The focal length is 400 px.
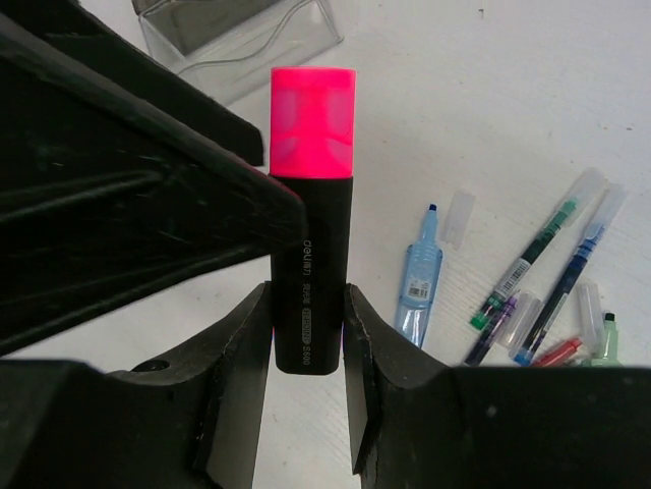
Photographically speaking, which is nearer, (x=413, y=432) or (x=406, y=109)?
(x=413, y=432)

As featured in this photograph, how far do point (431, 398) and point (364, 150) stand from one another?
312 mm

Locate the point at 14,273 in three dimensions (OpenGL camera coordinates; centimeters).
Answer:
(-6.2, -0.5, -7.9)

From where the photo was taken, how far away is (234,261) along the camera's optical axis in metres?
0.094

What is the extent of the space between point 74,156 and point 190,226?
0.025m

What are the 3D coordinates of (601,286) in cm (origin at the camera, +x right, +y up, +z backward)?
(19.0, -2.5, -27.2)

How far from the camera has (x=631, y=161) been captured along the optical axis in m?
0.282

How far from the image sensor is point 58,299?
81 mm

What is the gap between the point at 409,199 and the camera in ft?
1.044

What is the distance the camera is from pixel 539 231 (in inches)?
11.36

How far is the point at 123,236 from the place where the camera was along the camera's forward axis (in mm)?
84

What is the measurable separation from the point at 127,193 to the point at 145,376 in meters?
0.037

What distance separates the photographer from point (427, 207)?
313 millimetres

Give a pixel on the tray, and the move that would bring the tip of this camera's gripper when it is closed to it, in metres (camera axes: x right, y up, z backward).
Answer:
(245,30), offset (-0.074, 0.236, -0.244)

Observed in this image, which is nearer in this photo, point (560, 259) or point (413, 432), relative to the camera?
point (413, 432)

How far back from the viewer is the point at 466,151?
12.36 inches

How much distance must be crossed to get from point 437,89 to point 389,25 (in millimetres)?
80

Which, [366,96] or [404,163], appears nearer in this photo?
[404,163]

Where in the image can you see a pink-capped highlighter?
[311, 220]
